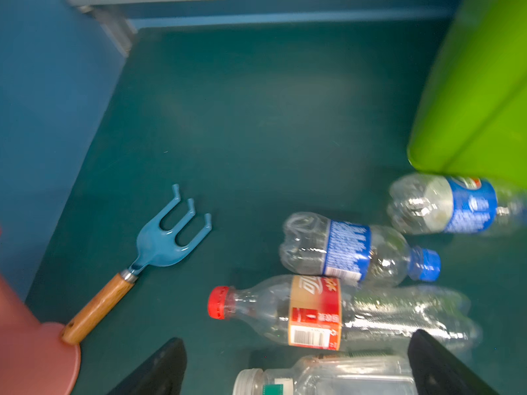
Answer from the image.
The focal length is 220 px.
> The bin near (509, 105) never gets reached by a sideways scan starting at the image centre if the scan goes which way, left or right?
Left.
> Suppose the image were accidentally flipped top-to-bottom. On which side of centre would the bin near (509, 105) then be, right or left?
Right.
